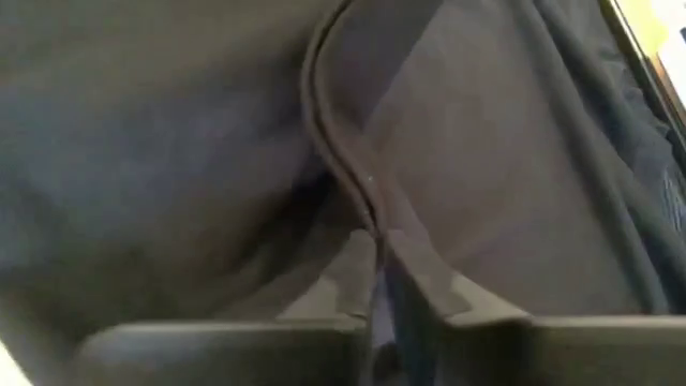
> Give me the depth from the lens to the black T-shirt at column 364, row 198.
Roughly 4.5 inches.
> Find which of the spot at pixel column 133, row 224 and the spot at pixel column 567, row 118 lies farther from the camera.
The spot at pixel column 567, row 118.
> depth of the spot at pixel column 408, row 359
Roughly 3.3 inches.
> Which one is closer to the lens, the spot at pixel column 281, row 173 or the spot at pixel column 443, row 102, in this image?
The spot at pixel column 281, row 173.
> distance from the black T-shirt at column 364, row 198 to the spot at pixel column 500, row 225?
Roughly 5.0 inches.
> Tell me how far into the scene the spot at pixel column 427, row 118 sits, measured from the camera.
Roughly 8.5 inches.
